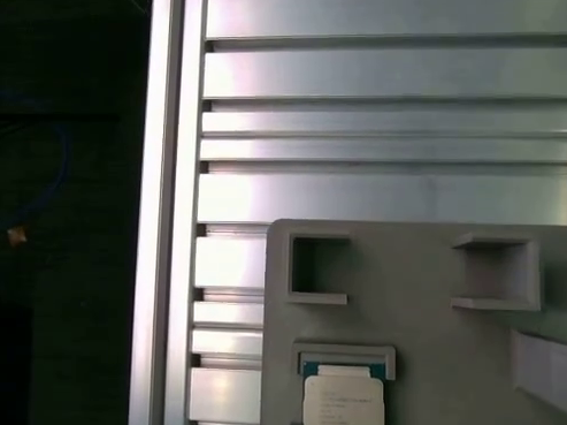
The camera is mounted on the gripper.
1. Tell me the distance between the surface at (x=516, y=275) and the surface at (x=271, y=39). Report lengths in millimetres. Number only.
203
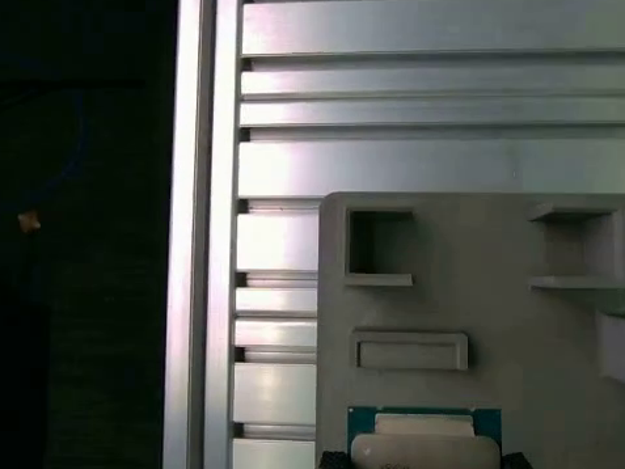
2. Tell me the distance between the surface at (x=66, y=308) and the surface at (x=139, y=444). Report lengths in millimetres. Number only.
342
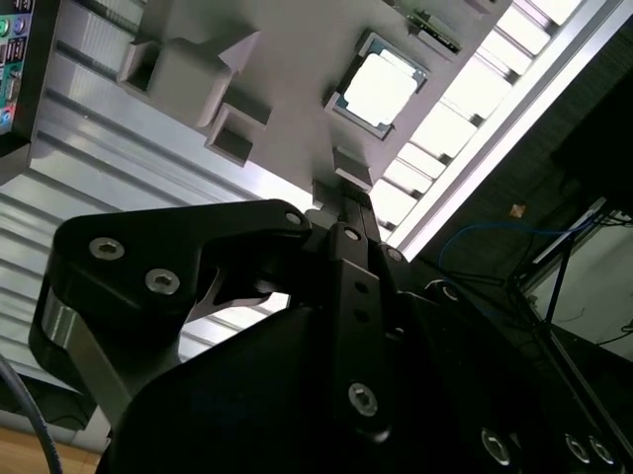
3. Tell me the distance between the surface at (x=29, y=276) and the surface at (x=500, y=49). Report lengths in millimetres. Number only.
487
